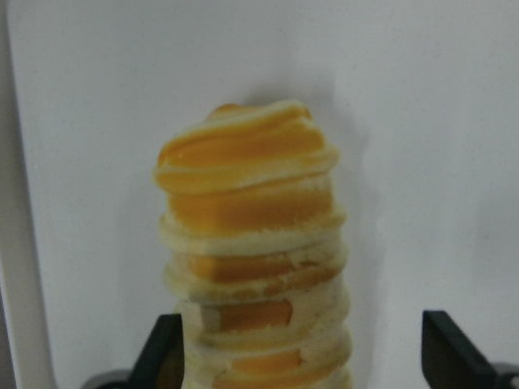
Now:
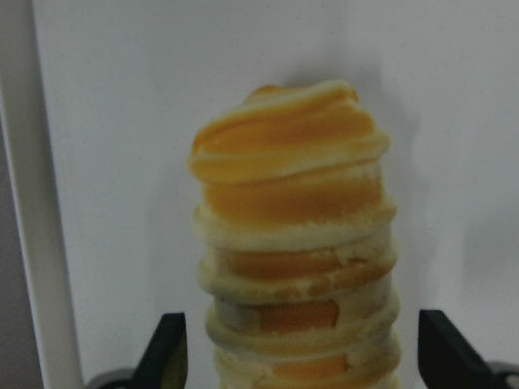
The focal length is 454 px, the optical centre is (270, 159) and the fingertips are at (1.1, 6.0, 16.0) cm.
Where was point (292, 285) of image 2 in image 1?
[248, 286]
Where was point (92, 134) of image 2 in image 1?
[65, 145]
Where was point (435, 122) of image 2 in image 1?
[383, 137]
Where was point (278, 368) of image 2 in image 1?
[237, 364]
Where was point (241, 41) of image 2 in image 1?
[205, 62]
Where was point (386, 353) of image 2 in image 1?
[337, 348]
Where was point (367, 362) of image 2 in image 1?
[318, 357]
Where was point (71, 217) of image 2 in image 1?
[43, 224]
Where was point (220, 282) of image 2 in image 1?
[183, 284]
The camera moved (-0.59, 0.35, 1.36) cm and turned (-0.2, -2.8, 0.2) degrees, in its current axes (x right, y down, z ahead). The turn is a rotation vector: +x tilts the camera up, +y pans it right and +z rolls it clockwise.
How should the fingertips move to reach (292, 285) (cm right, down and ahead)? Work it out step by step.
Same point in image 1: (248, 286)
Lens distortion: small
Corrected for the turn = (248, 286) rotated by (0.2, 2.8, -0.2) degrees = (271, 284)
Disparity in x = 271 - 292 = -21 px
Pixels from centre = 271 - 270 = 1 px
Depth = (focal length * move right - pixels from centre * move ahead) / disparity = (454 * (-0.59) - 1 * 1.36) / (-21) = (-267.86 - 1.36) / (-21) = -269.22 / (-21) = 12.8 cm
Right of the camera = (x - centre x) * depth / focal length = (292 - 270) * 12.8 / 454 = 0.6 cm
Down from the camera = (y - centre y) * depth / focal length = (285 - 159) * 12.8 / 454 = 3.6 cm
Offset = (right, down, depth) - fingertips = (0.6, 3.6, 12.8) - (1.1, 6.0, 16.0) = (-0.5, -2.4, -3.2) cm
If I closed now, would that point be between the fingertips? no
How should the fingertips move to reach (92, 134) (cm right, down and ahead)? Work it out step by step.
Same point in image 1: (65, 145)
Lens distortion: small
Corrected for the turn = (65, 145) rotated by (0.2, 2.8, -0.2) degrees = (91, 144)
Disparity in y = 144 - 134 = 10 px
Pixels from centre = 144 - 159 = -15 px
Depth = (focal length * move down - pixels from centre * move ahead) / disparity = (454 * 0.35 - (-15) * 1.36) / 10 = (158.9 - (-20.4)) / 10 = 179.3 / 10 = 17.9 cm
Right of the camera = (x - centre x) * depth / focal length = (92 - 270) * 17.9 / 454 = -7.0 cm
Down from the camera = (y - centre y) * depth / focal length = (134 - 159) * 17.9 / 454 = -1.0 cm
Offset = (right, down, depth) - fingertips = (-7.0, -1.0, 17.9) - (1.1, 6.0, 16.0) = (-8.1, -7.0, 1.9) cm
If I closed now, would that point be between the fingertips? no
